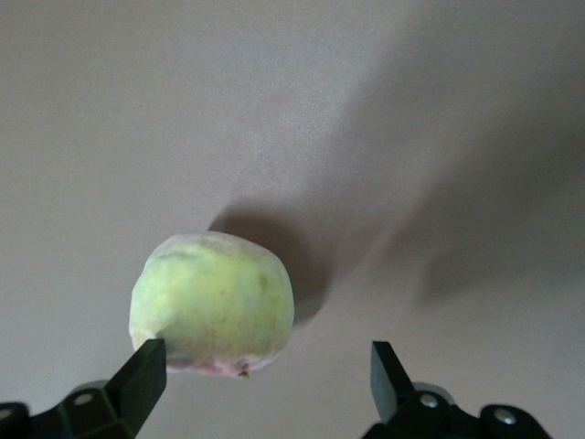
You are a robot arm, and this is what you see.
- Taking the point at (57, 45) as the closer one, how much farther is the point at (9, 302)? I need it in cm. Round it. Just the number.
= 7
- Is the point at (213, 412) more remote from the camera than the point at (394, 213)? True or false?
= True
- Is the point at (28, 235) less than 10 centimetres away from where the picture was taken? True or false?
= False
- How much distance separates the camera from the point at (493, 114)? I need it in cm. Round it. Just the number.
= 16
